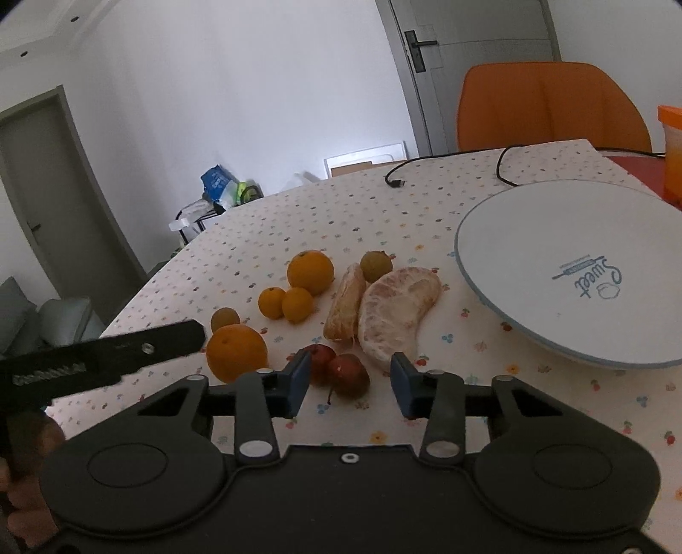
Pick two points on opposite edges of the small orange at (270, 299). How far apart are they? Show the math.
Physical span ≈ 2.6 cm
Opposite edges: (269, 318), (272, 287)
Apparent span = sqrt((272 - 269)^2 + (318 - 287)^2) = 31 px
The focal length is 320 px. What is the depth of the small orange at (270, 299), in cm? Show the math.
Depth = focal length * physical span / apparent span = 320 * 2.6 / 31 = 26.8 cm
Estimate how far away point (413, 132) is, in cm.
154.1
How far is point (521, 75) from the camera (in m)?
0.531
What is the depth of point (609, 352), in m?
0.104
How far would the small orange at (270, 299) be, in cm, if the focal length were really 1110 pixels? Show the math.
Depth = focal length * physical span / apparent span = 1110 * 2.6 / 31 = 93.1 cm
